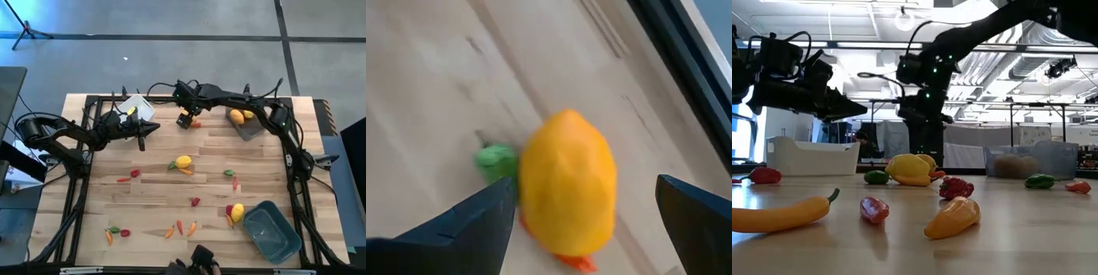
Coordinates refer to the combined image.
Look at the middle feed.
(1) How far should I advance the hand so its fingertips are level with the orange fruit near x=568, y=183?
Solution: 0.8 cm
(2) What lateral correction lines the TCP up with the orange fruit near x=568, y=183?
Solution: left: 1.0 cm
